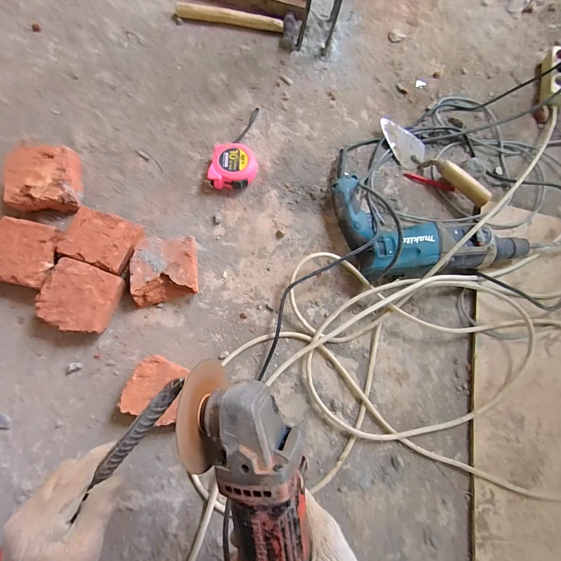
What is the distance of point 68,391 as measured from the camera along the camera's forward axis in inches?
21.16

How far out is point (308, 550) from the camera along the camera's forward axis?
0.952 feet

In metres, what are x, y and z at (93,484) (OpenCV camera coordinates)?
(-0.173, 0.189, 0.310)

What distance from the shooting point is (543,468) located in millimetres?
567

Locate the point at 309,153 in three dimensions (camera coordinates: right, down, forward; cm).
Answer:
(6.0, -26.1, 69.1)

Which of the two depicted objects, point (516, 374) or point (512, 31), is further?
point (512, 31)

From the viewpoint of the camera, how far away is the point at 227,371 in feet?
1.870

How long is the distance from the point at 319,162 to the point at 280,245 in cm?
19.6

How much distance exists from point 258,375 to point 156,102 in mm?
565

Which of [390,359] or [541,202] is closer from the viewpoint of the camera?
[390,359]

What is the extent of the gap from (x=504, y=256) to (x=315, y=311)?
363mm

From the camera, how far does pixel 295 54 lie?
731 mm

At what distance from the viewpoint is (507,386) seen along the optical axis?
0.597 metres

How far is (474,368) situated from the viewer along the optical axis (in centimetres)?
60.9

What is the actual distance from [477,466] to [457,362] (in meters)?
0.171

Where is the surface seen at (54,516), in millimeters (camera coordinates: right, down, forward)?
(-193, 202, 287)

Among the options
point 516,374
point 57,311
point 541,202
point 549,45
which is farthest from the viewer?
point 549,45

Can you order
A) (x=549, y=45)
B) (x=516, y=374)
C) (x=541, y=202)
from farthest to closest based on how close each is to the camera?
1. (x=549, y=45)
2. (x=541, y=202)
3. (x=516, y=374)

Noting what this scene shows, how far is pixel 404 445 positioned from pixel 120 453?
0.472m

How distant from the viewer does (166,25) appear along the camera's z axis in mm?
700

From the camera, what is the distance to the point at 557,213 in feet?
2.300

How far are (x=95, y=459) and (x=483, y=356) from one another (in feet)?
2.039
